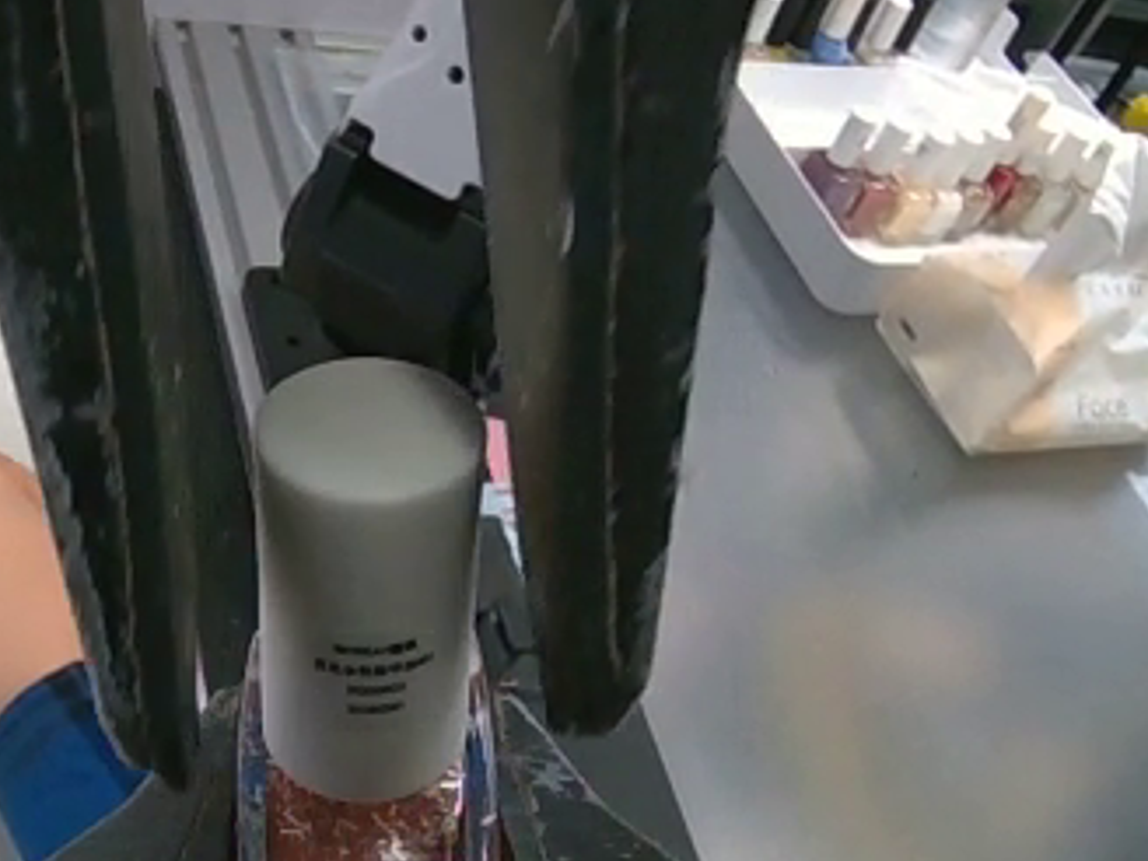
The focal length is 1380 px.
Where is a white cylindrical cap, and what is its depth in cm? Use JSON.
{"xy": [365, 442], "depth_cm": 9.0}
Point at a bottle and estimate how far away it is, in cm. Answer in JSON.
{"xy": [365, 736], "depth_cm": 10.2}
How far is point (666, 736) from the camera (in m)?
0.53
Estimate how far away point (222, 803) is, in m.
0.11
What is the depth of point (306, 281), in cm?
48.5
